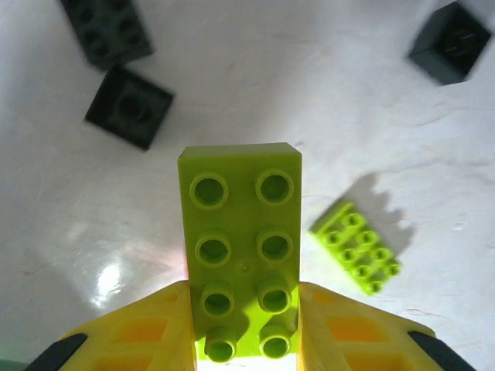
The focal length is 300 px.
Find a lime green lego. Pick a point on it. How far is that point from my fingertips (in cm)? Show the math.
Where the fingertips would meet: at (245, 301), depth ≈ 9.3 cm
Lime green lego: at (240, 189), depth ≈ 7.9 cm
Ahead = object depth − fingertip depth = 7.9 − 9.3 = -1.4 cm
Right of the fingertips ≈ -0.2 cm
Down from the fingertips ≈ -3.4 cm
Total distance = √(ahead² + right² + down²) = √((-1.4)² + (-0.2)² + (-3.4)²) = 3.7 cm
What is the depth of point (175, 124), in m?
0.170
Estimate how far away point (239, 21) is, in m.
0.166
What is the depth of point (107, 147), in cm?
16.5
